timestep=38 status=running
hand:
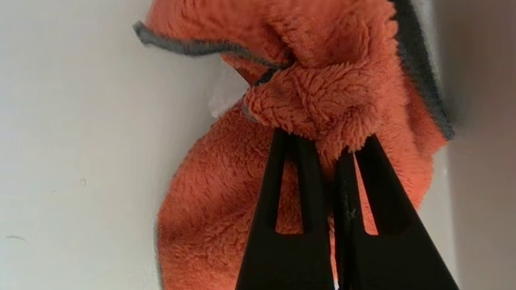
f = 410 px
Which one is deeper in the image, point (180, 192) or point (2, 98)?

point (2, 98)

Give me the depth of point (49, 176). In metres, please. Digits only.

0.190

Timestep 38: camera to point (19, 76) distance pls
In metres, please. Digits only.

0.180

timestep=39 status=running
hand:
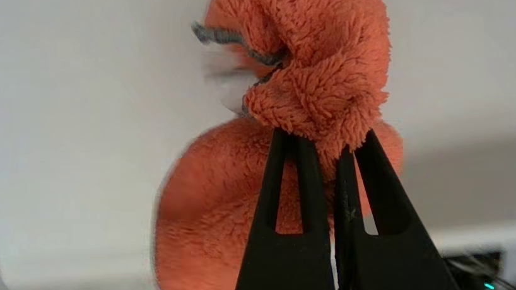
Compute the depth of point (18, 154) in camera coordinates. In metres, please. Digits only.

0.332

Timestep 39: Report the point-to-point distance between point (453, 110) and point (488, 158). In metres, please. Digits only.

0.056

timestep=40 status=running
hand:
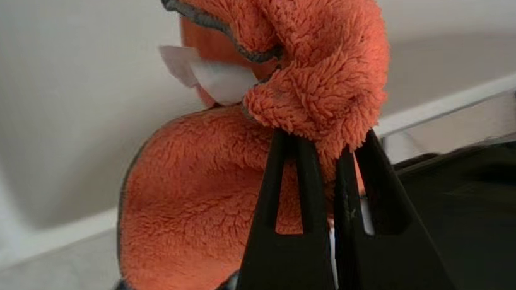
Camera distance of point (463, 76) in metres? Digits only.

0.426

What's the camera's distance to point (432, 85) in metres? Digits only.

0.415

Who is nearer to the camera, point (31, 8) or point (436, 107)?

point (31, 8)

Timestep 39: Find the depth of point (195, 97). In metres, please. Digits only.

0.327

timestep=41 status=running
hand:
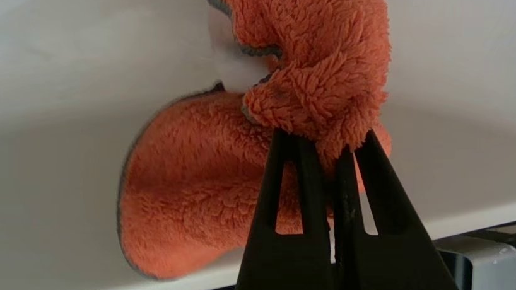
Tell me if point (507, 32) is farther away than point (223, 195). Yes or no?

yes

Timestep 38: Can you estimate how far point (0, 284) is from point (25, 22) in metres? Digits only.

0.121

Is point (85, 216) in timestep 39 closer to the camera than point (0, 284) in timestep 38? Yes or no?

no

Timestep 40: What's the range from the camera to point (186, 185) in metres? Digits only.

0.145

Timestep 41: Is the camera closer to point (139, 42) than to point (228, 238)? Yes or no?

no

